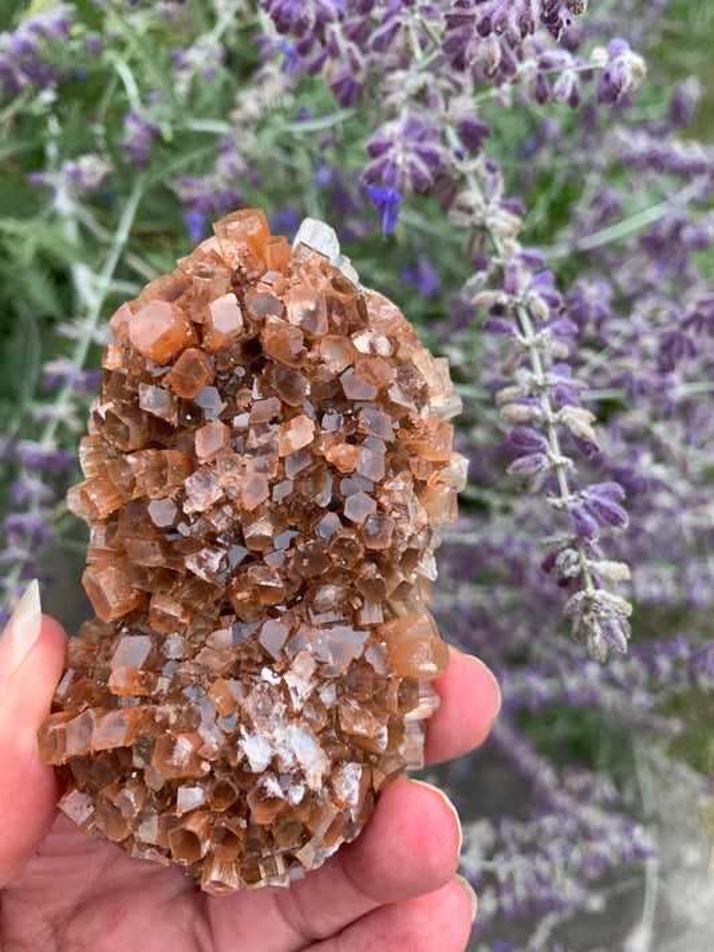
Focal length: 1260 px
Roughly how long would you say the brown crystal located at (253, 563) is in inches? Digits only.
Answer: 3.9
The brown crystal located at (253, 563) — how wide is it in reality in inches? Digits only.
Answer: 2.0
